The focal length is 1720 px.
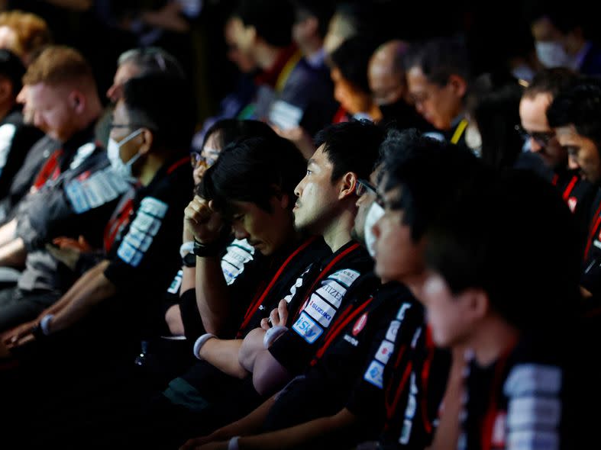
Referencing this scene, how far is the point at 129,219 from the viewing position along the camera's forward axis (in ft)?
22.6

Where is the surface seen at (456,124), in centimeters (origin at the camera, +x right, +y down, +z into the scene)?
(72, -46, 797)

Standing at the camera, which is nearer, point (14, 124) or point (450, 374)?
point (450, 374)

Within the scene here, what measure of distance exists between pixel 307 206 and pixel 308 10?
7.08m

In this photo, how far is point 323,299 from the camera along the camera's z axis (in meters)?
4.50

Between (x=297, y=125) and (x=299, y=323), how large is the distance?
5.80 m

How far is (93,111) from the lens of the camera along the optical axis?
28.1 feet

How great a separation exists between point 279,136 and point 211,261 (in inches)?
19.2

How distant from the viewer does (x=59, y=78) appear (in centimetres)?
835

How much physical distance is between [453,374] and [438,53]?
5221 millimetres

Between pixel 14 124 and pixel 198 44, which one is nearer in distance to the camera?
pixel 14 124

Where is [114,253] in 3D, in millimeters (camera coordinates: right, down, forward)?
(-749, 115, 6925)

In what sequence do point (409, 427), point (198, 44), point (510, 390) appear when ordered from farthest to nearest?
1. point (198, 44)
2. point (409, 427)
3. point (510, 390)

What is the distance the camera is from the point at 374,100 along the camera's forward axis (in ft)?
30.5

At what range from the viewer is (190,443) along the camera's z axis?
4.49 meters

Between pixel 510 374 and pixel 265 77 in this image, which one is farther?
pixel 265 77

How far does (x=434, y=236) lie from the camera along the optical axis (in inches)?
120

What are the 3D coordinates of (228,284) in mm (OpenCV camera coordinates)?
(-236, 195, 5668)

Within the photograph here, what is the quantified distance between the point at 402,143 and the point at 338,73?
5460 mm

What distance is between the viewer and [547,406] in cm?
288

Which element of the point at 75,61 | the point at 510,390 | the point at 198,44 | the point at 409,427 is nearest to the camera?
the point at 510,390

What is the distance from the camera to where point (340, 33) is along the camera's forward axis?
36.1 feet

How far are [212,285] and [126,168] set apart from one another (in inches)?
73.3
